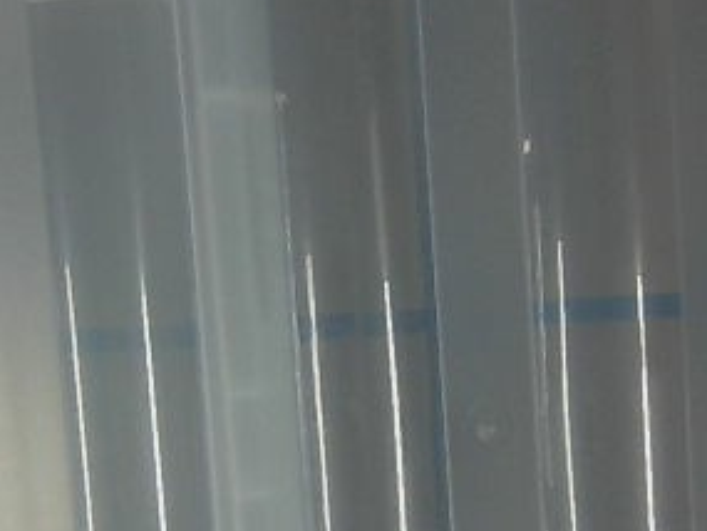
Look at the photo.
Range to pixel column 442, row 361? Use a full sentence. From the viewpoint of this photo, pixel column 442, row 361 is 31.0 cm away.
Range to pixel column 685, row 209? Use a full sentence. From the viewpoint of this photo, pixel column 685, row 209 is 29.8 cm away.
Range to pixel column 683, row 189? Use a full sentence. From the viewpoint of this photo, pixel column 683, row 189 is 29.7 cm away.
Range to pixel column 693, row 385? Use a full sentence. From the viewpoint of this photo, pixel column 693, row 385 is 30.1 cm away.
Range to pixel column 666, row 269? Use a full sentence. From the viewpoint of this photo, pixel column 666, row 269 is 29.9 cm away.
